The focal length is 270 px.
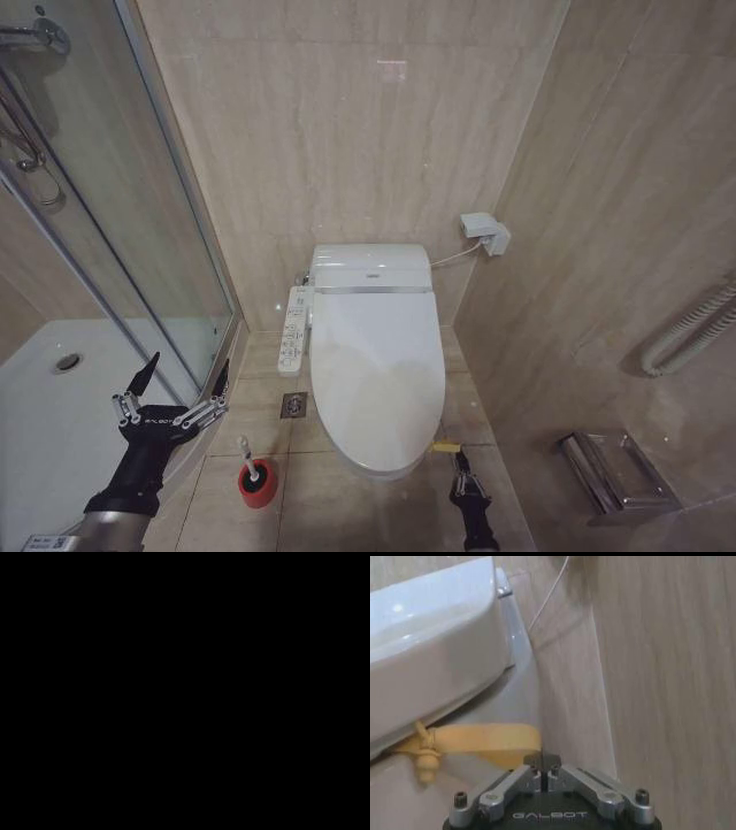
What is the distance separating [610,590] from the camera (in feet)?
2.314

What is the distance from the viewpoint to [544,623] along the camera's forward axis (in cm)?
85.3

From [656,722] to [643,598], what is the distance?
0.196m

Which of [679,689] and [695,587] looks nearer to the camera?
[695,587]

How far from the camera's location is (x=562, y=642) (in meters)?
0.859

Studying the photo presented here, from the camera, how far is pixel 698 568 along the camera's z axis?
39.4 cm

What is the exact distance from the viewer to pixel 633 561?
0.570 meters

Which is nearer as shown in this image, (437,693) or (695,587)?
(437,693)

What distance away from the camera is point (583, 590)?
0.855 m

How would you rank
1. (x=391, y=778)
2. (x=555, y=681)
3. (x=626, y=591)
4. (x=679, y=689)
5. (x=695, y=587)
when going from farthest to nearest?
(x=555, y=681) → (x=626, y=591) → (x=679, y=689) → (x=695, y=587) → (x=391, y=778)

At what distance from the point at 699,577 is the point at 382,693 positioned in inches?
16.24

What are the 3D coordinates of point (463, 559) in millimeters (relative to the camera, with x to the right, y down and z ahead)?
(-279, -311, 799)

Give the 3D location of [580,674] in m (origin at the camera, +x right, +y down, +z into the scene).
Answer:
(0.084, -0.045, 0.863)

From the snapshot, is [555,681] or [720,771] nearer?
[720,771]

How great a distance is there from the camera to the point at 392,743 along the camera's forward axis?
21.0 centimetres

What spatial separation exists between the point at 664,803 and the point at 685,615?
32.7 centimetres

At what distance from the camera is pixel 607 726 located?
871 millimetres

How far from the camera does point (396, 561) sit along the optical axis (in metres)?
0.772

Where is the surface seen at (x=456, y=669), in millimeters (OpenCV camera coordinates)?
(-92, -17, 250)

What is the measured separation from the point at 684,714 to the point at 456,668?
403 mm

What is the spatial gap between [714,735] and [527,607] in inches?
23.04

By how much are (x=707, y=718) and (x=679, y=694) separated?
0.070 meters

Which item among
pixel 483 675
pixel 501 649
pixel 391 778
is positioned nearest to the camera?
pixel 391 778
